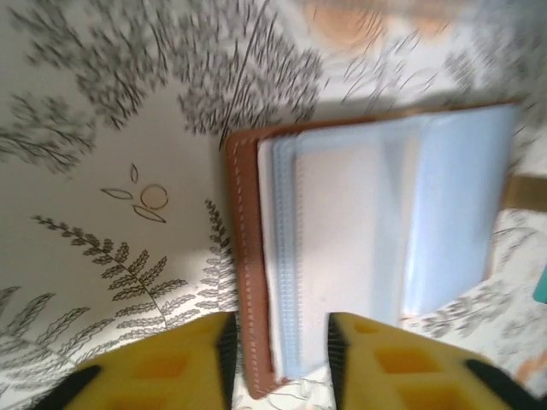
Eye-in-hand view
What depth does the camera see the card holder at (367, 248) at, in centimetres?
12.9
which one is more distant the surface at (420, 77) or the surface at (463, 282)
surface at (463, 282)
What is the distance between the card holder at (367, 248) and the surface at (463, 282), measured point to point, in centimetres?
8.3
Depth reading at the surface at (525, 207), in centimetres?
18.9
